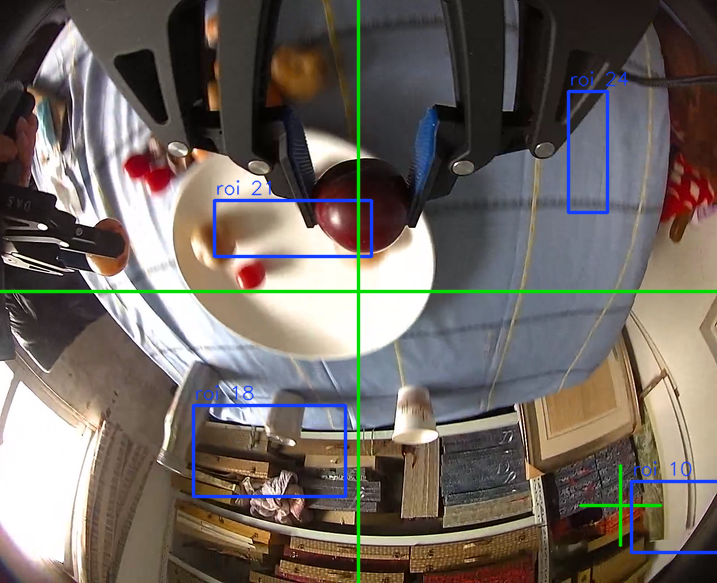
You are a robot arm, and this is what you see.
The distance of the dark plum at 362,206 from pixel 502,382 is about 45 cm.
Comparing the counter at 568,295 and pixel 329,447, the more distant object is pixel 329,447.
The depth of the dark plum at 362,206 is 10 cm.
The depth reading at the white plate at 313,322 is 32 cm.
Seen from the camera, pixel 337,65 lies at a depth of 16 cm.
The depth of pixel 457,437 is 109 cm.
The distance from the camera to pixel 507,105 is 16 cm.
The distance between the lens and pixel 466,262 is 26 cm.
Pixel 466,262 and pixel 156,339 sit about 52 cm from each other.
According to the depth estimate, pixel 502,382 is 41 cm from the camera.
